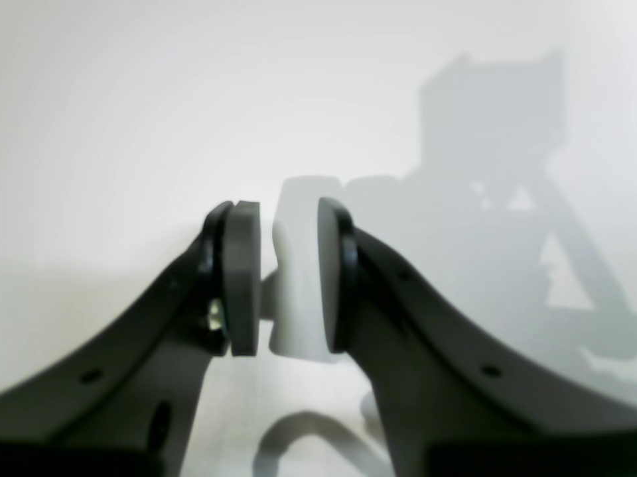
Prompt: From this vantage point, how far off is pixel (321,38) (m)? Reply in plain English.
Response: Around 0.154 meters.

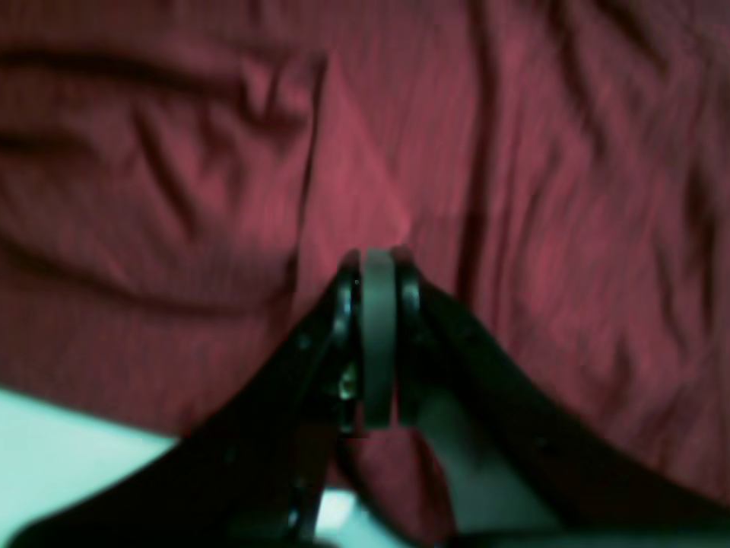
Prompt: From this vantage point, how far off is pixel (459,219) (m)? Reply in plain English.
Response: Around 0.166 meters.

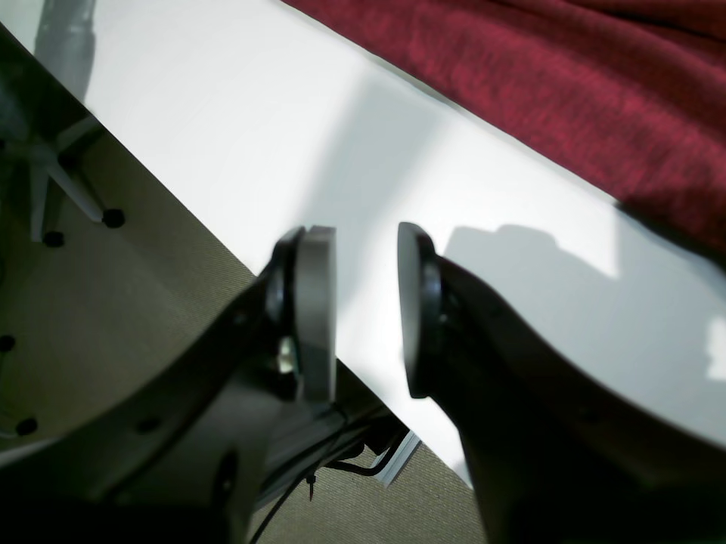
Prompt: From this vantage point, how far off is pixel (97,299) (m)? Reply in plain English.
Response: Around 1.233 meters.

